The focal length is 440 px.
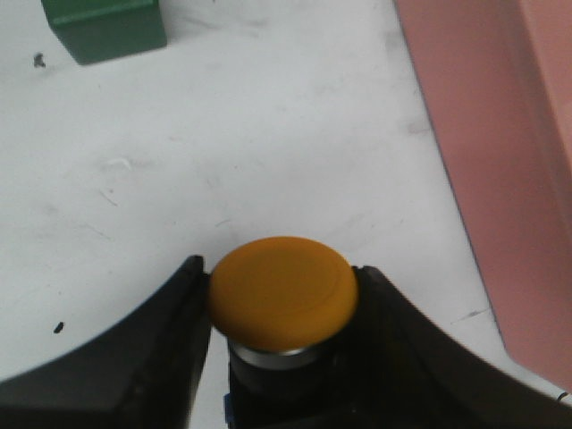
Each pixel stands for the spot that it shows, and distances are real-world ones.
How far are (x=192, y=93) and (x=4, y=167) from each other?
103 millimetres

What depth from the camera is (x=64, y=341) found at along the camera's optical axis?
22.6 centimetres

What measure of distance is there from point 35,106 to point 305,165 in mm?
147

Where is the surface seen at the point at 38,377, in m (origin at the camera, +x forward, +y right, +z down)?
(0.066, -0.037, 0.027)

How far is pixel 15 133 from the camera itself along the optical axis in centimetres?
22.8

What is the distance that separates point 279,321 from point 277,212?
0.154 meters

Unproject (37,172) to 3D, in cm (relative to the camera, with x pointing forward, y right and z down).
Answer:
(22.9, -12.9, -1.1)

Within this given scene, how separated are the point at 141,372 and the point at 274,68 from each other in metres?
0.213

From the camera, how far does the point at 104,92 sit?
237mm

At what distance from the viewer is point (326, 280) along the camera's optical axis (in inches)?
4.28

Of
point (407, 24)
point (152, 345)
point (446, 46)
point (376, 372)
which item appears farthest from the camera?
point (407, 24)

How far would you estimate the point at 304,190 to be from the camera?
0.828 ft

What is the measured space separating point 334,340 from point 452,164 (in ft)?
0.574

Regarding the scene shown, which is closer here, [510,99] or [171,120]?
[510,99]

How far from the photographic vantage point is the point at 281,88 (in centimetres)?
25.4

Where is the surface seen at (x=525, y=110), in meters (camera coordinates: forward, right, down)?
(0.188, 0.102, -0.036)

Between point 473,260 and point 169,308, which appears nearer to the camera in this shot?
point 169,308

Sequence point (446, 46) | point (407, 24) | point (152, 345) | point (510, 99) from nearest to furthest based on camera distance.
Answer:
point (152, 345), point (510, 99), point (446, 46), point (407, 24)

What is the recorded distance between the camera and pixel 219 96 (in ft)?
0.815

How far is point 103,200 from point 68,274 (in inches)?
1.64

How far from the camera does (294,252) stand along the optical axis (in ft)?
0.388

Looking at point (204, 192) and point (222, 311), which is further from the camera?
point (204, 192)

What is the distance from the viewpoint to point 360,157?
257 mm
